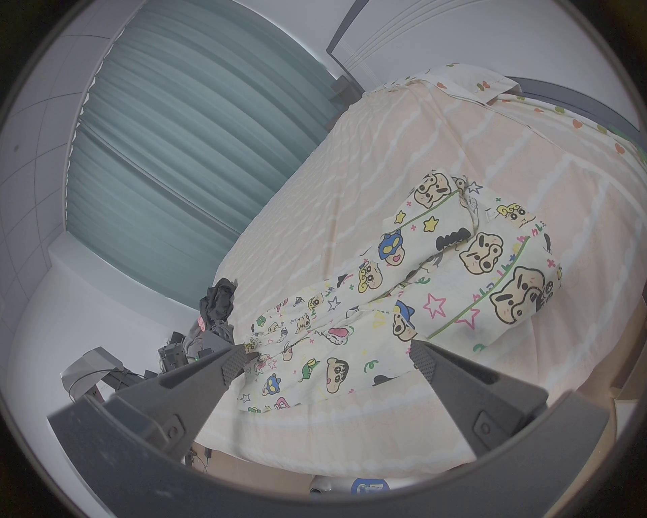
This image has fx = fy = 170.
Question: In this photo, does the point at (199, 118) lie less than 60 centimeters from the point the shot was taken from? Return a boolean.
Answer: False

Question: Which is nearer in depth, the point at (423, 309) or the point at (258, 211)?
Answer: The point at (423, 309).

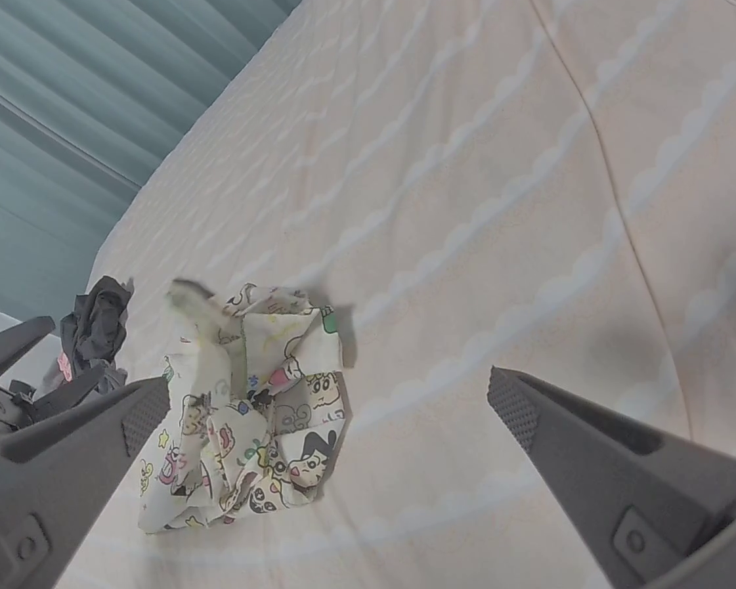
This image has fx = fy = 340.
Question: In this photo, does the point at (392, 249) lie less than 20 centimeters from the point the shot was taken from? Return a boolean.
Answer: False

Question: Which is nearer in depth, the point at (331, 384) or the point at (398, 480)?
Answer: The point at (398, 480).

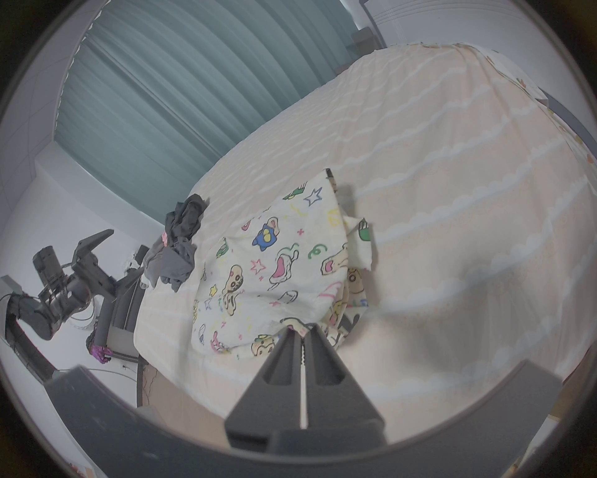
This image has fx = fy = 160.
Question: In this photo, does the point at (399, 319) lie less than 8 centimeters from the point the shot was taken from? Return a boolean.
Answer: False

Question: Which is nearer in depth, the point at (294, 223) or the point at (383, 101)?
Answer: The point at (294, 223).

